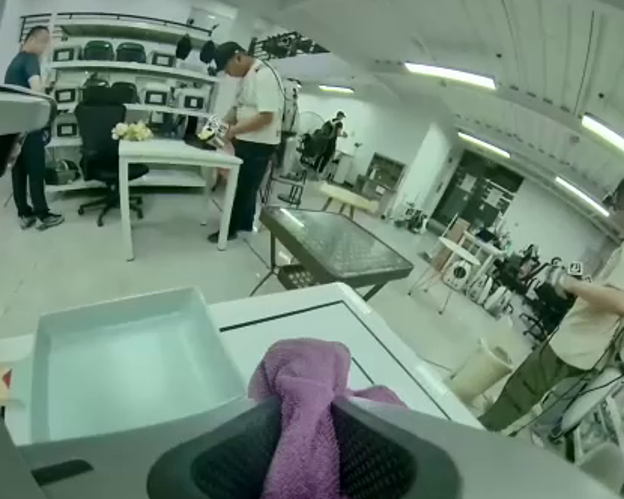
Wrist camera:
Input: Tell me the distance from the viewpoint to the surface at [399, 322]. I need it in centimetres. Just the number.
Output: 186.4
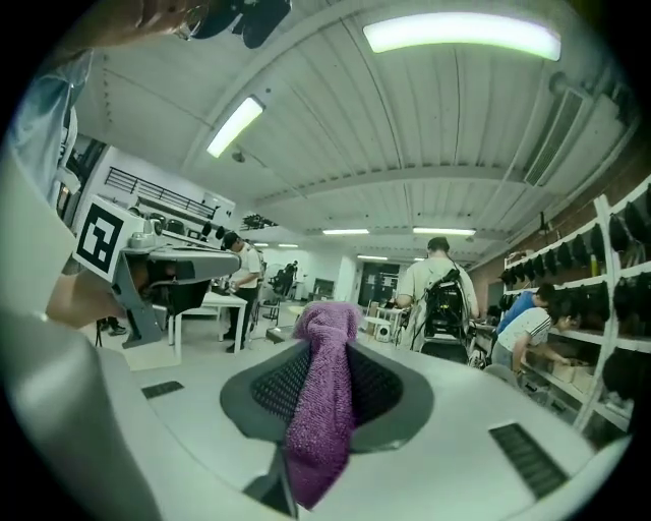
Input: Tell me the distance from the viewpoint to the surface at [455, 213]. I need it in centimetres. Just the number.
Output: 254.0
